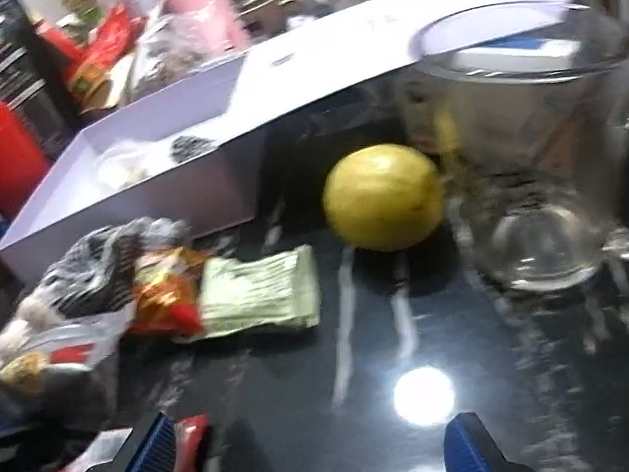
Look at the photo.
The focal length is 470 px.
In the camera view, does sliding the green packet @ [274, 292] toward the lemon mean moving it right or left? right
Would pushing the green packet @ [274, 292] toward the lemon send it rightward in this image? yes
